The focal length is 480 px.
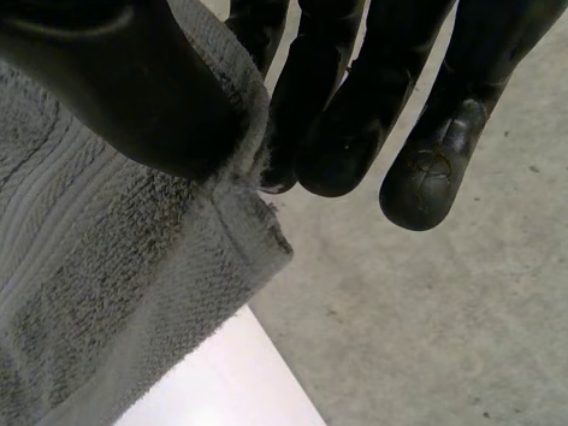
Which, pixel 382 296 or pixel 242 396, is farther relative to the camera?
pixel 382 296

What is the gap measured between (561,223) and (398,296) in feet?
0.744

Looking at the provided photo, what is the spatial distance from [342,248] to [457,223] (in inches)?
6.40

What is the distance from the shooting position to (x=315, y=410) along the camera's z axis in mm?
715

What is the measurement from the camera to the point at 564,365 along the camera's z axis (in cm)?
61.4

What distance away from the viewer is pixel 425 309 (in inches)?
26.25

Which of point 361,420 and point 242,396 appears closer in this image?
point 242,396

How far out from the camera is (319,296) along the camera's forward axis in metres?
0.713

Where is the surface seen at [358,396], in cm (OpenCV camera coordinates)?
(11.0, 27.4, 70.0)

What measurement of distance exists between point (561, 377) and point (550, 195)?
0.776 feet

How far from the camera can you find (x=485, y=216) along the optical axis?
0.639 metres

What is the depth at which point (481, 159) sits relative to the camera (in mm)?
638

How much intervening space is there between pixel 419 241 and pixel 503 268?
4.46 inches

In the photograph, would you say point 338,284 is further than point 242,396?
Yes

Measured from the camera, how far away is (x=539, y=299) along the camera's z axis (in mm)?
621

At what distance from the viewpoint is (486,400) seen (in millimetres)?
645

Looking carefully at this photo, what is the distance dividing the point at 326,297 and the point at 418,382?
0.575 ft

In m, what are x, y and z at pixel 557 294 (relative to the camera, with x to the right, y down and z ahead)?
(0.352, 0.105, 0.614)

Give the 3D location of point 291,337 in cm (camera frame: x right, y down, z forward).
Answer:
(1.2, 19.3, 72.8)

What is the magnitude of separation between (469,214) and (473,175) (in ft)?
0.174

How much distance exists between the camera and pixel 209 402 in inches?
20.01
